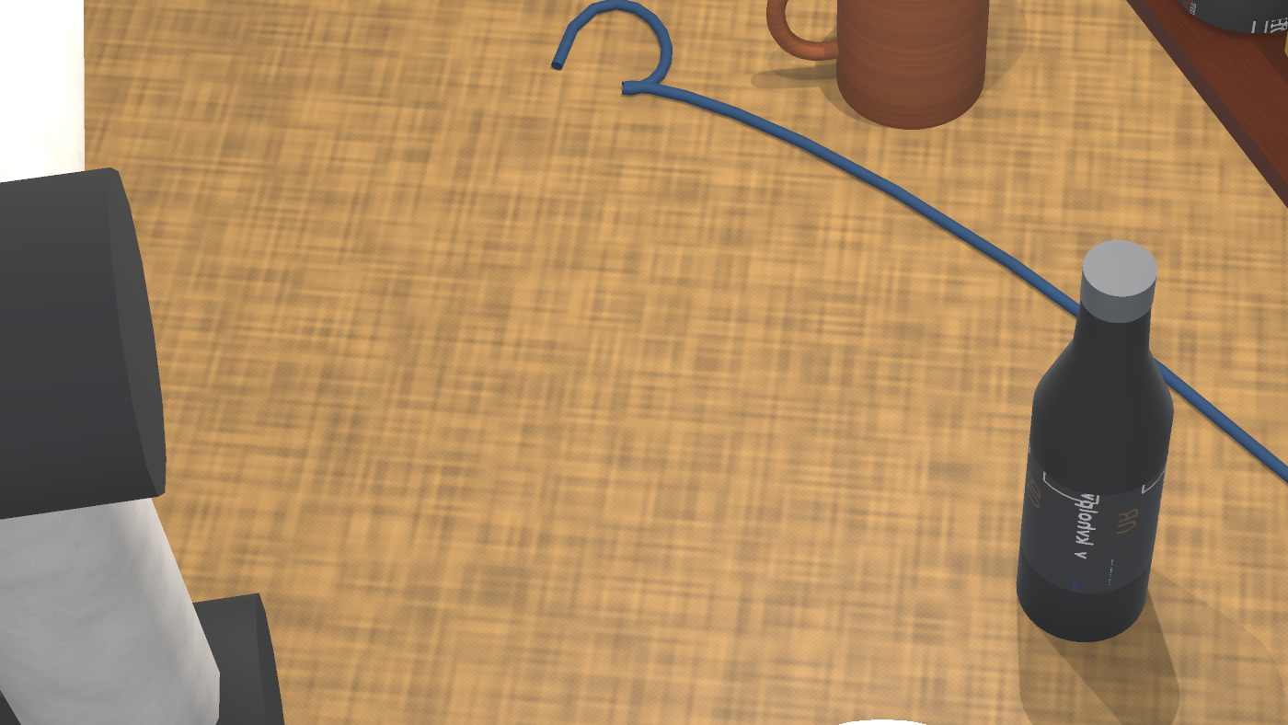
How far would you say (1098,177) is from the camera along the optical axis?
1.613 metres

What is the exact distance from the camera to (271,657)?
1.324m

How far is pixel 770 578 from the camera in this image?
4.818 ft

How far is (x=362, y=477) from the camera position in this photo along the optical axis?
4.968 ft

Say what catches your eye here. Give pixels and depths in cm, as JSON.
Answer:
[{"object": "bottle", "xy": [1097, 458], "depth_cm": 133.1}]

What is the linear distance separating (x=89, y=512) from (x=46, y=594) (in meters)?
0.047

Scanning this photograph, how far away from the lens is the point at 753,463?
151.0 centimetres

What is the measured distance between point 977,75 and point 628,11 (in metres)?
0.196

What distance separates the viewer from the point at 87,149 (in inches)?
65.11

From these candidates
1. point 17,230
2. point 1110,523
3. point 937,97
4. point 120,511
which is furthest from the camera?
point 937,97

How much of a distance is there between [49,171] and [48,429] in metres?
0.108

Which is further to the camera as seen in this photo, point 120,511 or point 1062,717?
point 1062,717

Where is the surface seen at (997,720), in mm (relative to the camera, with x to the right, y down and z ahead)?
(159, 161, 1416)

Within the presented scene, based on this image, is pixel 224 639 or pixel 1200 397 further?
pixel 1200 397

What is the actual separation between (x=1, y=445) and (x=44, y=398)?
0.065ft

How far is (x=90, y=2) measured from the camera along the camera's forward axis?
5.646 feet

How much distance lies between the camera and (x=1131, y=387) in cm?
131.3

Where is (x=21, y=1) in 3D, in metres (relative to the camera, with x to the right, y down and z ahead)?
(-0.205, -0.119, 1.036)
